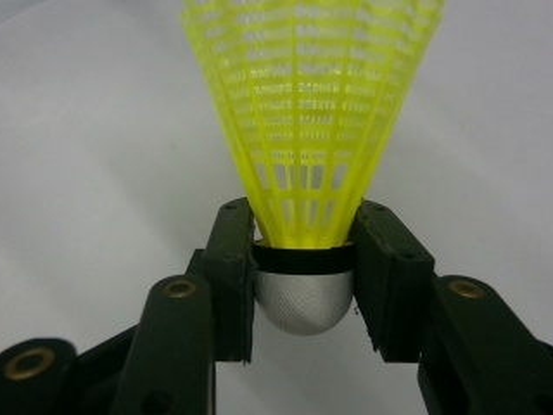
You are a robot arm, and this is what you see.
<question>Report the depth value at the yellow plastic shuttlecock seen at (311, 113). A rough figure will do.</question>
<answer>6 cm</answer>
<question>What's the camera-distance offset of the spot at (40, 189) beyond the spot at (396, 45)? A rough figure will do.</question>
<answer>8 cm</answer>
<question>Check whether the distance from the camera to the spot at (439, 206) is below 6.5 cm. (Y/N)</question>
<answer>N</answer>
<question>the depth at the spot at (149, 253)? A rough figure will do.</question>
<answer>14 cm</answer>
